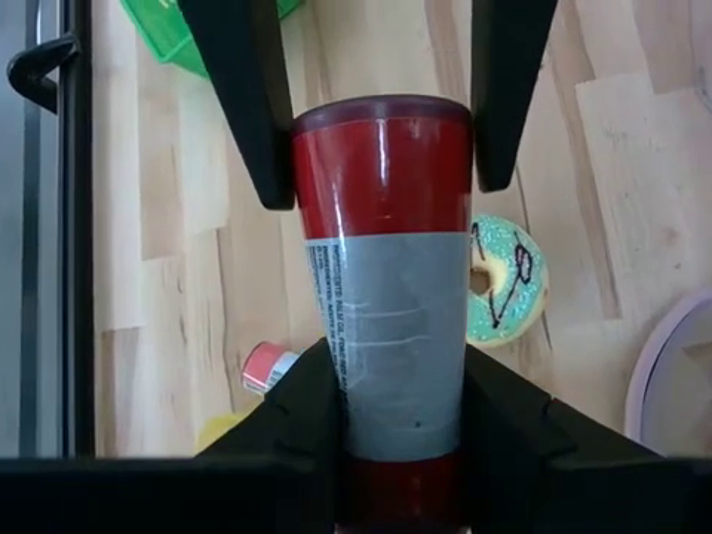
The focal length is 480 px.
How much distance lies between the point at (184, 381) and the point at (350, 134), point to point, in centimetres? 34.6 cm.
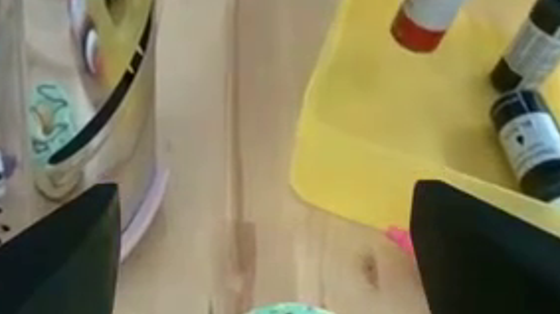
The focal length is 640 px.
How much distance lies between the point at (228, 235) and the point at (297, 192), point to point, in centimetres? 4.9 cm.
